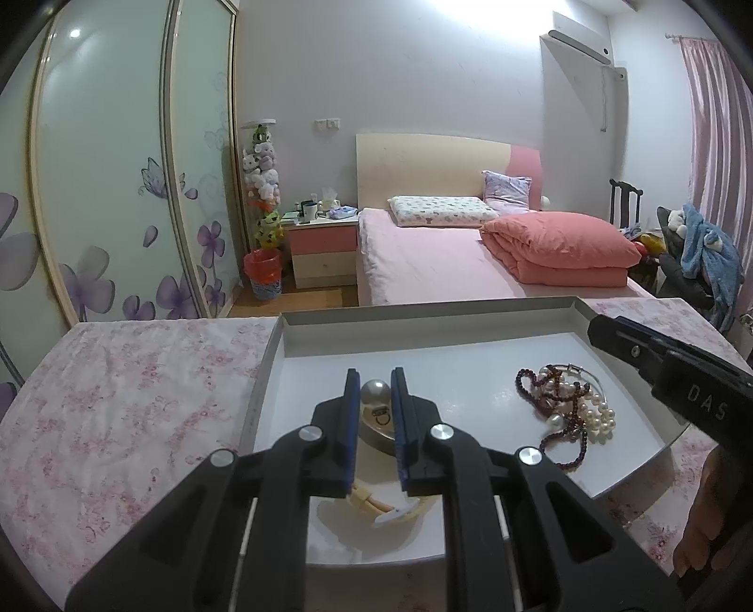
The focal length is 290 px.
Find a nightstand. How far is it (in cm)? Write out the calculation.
Location: (323, 245)
Edge pixels: (320, 217), (325, 286)
Span in pixels = √((325 − 320)² + (286 − 217)²) = 69 px
Physical span ≈ 45.5 cm
Distance from the camera = focal length × physical span / span in pixels = 290 × 45.5 / 69 = 191.2 cm
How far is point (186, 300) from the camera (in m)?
1.22
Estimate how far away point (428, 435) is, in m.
0.07
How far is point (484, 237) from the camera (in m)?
1.39
